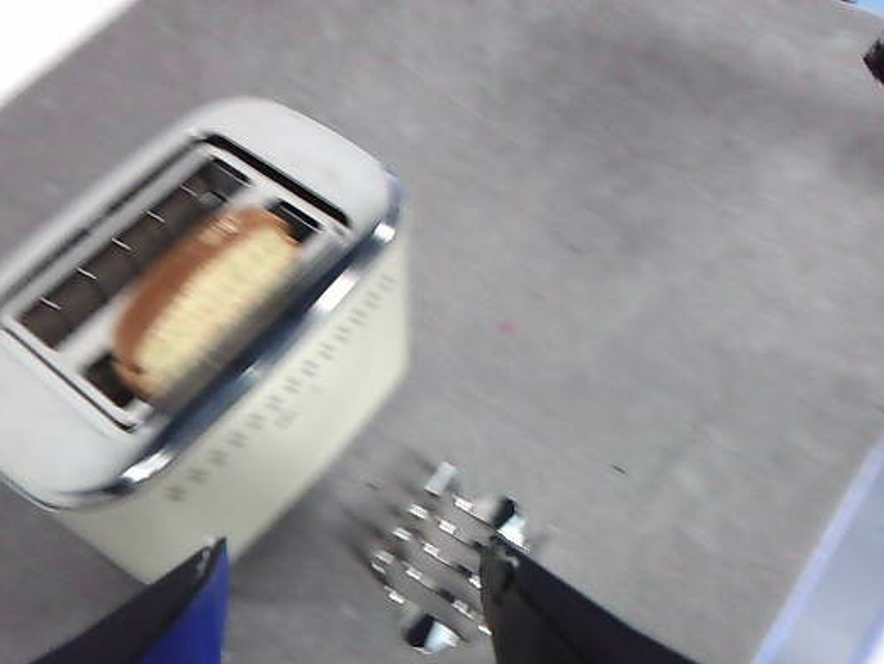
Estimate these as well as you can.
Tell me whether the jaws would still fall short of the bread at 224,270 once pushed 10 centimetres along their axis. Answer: yes
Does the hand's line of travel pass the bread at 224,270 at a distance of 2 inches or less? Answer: no
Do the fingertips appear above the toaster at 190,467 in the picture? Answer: No.
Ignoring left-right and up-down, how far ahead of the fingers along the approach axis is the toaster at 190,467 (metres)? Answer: Close to 0.235 metres.
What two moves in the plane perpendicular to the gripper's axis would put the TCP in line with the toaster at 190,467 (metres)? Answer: Shift 0.081 metres to the left and 0.087 metres down.
